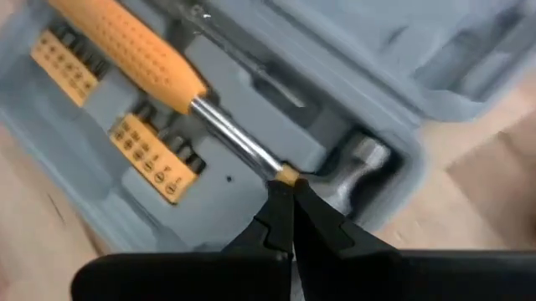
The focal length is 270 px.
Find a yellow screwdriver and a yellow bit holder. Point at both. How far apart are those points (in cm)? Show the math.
Yellow screwdriver: at (146, 58), depth ≈ 11.9 cm
Yellow bit holder: at (168, 174), depth ≈ 12.1 cm
Gap in the image plane ≈ 5.2 cm
Depth gap = 12.1 - 11.9 = 0.2 cm
Distance = sqrt(gap in the image plane^2 + depth gap^2) = sqrt(5.2^2 + 0.2^2) = 5.2 cm
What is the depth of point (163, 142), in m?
0.12
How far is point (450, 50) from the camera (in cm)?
10.9
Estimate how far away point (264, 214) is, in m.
0.07
